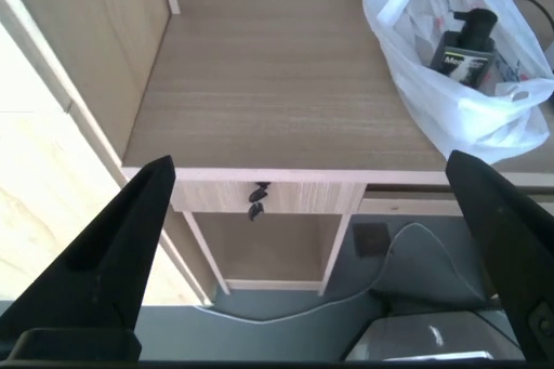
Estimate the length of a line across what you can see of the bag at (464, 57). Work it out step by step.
True span ~ 18.0 cm
Opposite edges: (399, 93), (527, 24)
Span in pixels = sqrt((527 - 399)**2 + (93 - 24)**2) = 145 px
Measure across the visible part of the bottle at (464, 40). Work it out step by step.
True span ~ 6.1 cm
Opposite edges: (446, 32), (495, 56)
Span in pixels = sqrt((495 - 446)**2 + (56 - 32)**2) = 55 px
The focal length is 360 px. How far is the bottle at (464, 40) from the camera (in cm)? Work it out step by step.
Distance from the camera = focal length * true span / span in pixels = 360 * 6.1 / 55 = 39.9 cm
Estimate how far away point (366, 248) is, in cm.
111.9
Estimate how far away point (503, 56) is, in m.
0.470
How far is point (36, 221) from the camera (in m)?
0.538
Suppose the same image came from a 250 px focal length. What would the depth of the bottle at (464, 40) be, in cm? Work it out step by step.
Distance from the camera = focal length * true span / span in pixels = 250 * 6.1 / 55 = 27.7 cm
